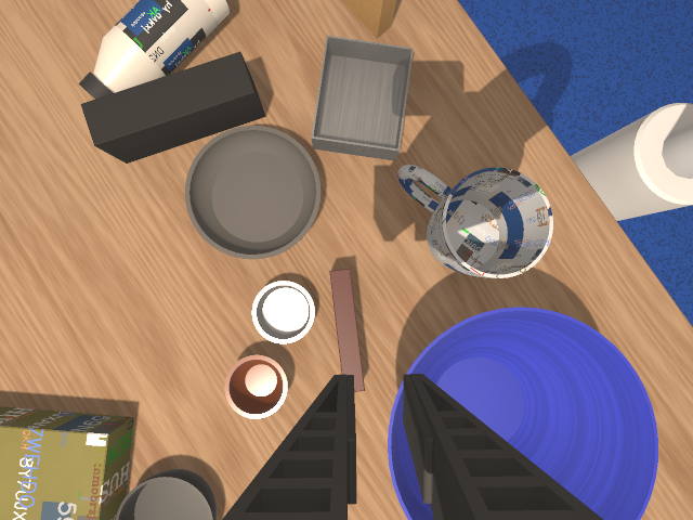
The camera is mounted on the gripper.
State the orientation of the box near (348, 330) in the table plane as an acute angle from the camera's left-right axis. 83 degrees.
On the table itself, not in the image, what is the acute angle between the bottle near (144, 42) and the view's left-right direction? 48 degrees.
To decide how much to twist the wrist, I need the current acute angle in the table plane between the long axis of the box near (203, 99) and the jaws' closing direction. 19 degrees.
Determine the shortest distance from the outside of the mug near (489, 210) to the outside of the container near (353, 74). 2.1cm.
